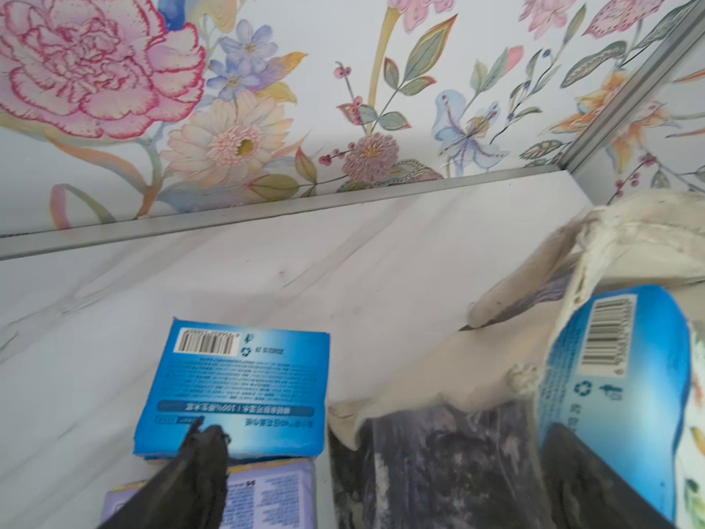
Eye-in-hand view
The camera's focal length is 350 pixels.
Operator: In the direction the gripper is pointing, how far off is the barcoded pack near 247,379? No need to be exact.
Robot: about 14 cm
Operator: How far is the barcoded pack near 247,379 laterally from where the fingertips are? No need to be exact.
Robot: left: 11 cm
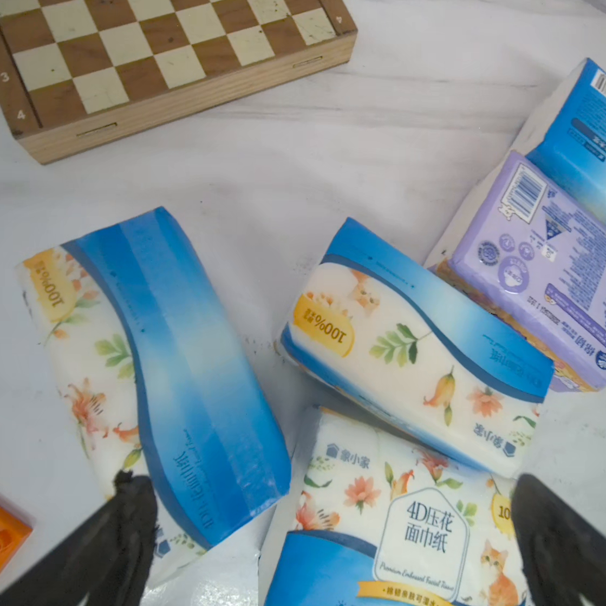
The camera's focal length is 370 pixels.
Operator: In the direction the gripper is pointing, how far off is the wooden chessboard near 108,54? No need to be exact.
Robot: about 21 cm
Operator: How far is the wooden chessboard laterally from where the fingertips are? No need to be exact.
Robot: left: 15 cm
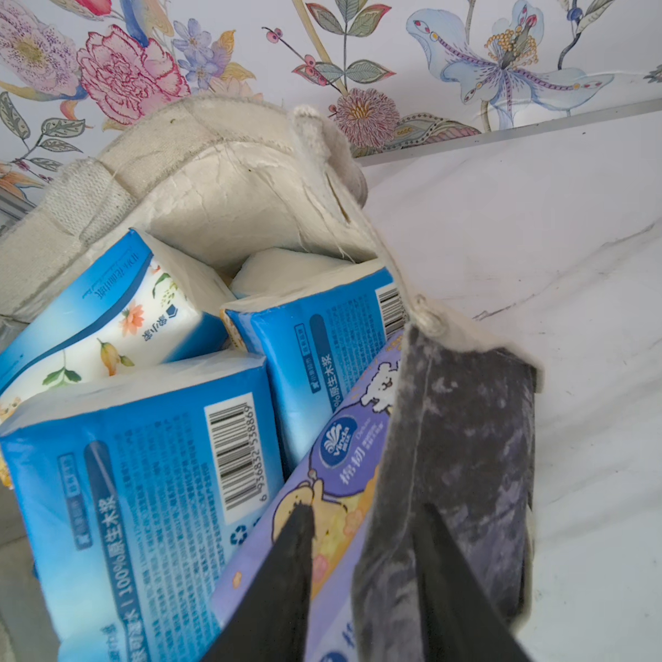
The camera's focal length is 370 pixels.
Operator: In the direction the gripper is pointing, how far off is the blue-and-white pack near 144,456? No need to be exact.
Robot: about 4 cm
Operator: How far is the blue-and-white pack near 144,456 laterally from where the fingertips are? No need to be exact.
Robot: left: 8 cm
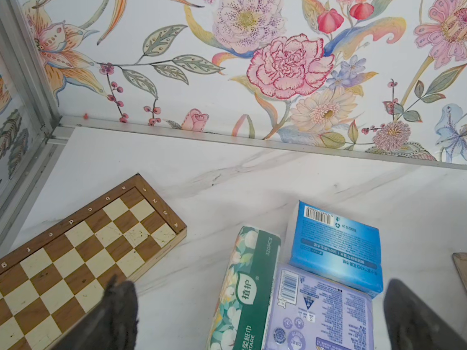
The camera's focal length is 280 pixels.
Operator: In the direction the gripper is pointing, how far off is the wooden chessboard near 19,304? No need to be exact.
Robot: about 14 cm
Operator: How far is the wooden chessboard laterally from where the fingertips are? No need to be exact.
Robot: left: 27 cm
